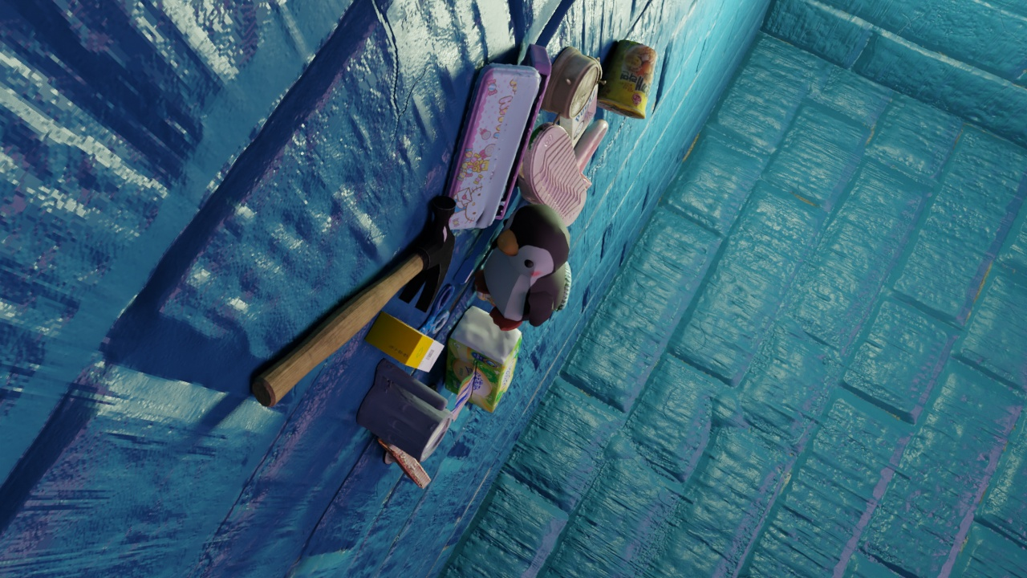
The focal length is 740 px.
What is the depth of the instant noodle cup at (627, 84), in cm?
122.3
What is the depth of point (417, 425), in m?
1.24
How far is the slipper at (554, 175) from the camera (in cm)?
111.4
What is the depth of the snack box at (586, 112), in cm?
114.4
